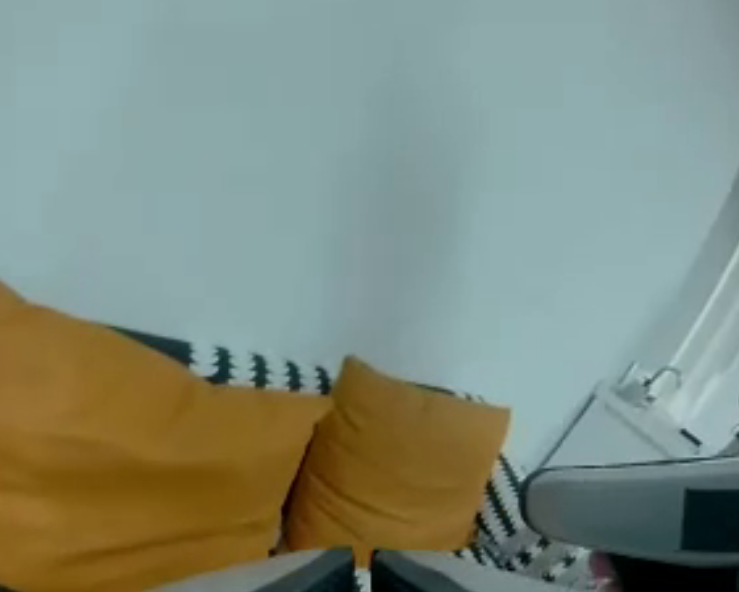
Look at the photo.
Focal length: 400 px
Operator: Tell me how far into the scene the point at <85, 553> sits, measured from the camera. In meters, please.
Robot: 0.324 meters
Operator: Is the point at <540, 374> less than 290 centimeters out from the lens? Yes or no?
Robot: yes
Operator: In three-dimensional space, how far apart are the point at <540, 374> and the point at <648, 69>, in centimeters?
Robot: 94.2 centimeters
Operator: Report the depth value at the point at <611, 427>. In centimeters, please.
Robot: 143.1 centimeters
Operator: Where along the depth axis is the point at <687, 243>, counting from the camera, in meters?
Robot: 1.429 meters
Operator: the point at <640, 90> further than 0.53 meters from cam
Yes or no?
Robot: yes
